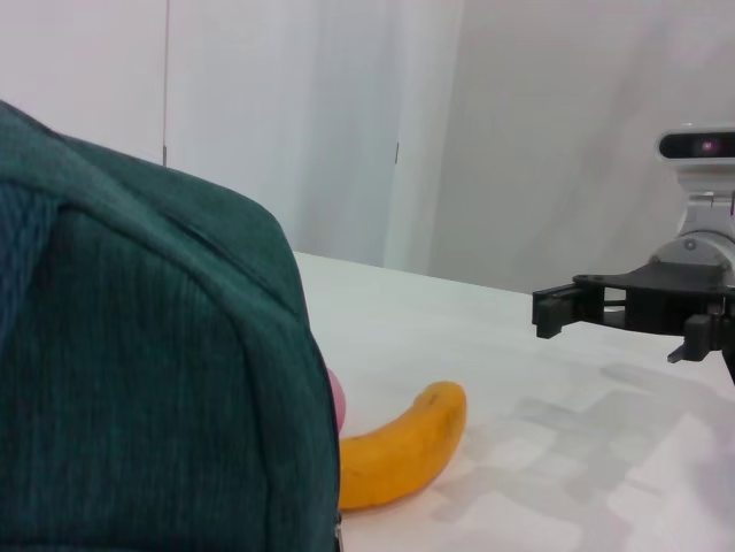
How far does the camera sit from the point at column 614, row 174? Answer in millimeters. The camera is 1425 millimeters from the point at column 614, row 174.
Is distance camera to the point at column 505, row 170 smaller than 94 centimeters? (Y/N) N
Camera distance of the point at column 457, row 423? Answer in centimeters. Looks like 44.8 centimeters.
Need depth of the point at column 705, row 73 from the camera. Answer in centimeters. It's roughly 135.3 centimeters from the lens.
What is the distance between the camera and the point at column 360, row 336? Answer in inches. Roughly 26.3 inches.
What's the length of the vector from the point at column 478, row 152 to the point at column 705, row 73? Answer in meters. Just about 0.449 meters.
